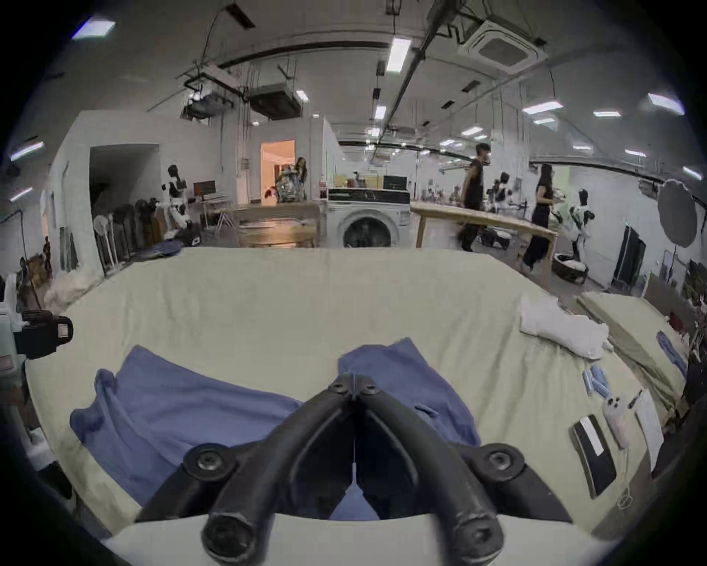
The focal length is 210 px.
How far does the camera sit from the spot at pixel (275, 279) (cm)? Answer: 63.7 centimetres.
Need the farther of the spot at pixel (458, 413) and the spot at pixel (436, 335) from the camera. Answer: The spot at pixel (436, 335).
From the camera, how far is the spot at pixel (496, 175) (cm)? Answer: 481.1 centimetres.
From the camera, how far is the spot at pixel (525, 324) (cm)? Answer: 40.9 centimetres.
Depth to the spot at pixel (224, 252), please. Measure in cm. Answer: 89.9 centimetres.
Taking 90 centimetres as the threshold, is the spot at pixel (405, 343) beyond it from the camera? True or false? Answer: False.
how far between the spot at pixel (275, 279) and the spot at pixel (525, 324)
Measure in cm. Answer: 73.1 centimetres.
